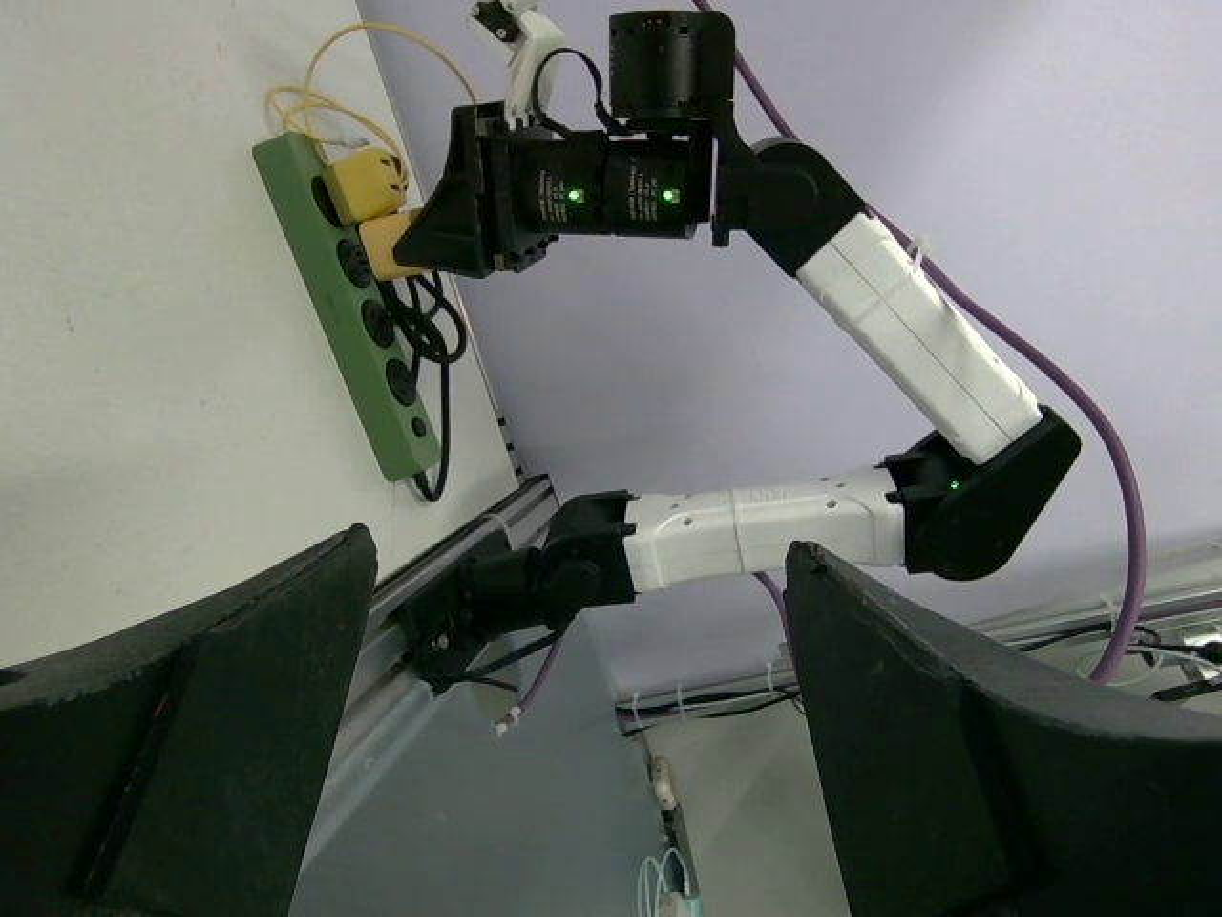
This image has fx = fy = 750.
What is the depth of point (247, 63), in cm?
52.5
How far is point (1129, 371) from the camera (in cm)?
75.1
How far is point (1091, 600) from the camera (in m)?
0.78
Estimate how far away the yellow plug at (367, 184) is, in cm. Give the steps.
Actual size ≈ 4.9 cm
Edge pixels: (333, 199), (398, 172)
Size in the image = √((398 − 333)² + (199 − 172)²) = 70 px
Depth = focal length × actual size ÷ size in the image = 750 × 4.9 ÷ 70 = 52.5 cm
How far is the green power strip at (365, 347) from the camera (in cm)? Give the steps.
Actual size ≈ 24.5 cm
Edge pixels: (280, 135), (416, 472)
Size in the image = √((416 − 280)² + (472 − 135)²) = 363 px
Depth = focal length × actual size ÷ size in the image = 750 × 24.5 ÷ 363 = 50.6 cm
